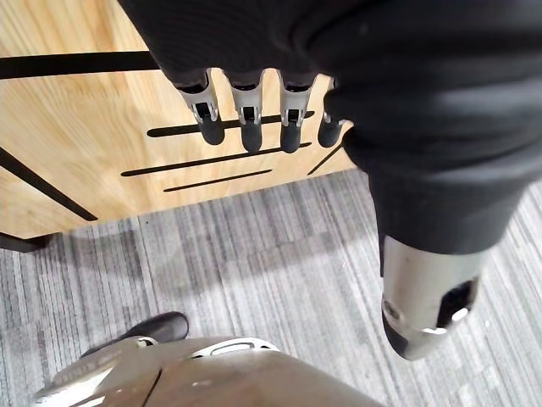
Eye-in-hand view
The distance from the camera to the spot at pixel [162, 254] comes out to 69cm.
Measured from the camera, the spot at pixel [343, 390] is 12cm away.
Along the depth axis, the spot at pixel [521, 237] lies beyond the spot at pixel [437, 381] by 18cm.
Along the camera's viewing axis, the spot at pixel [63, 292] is 62cm out.
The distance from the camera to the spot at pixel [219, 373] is 16cm.
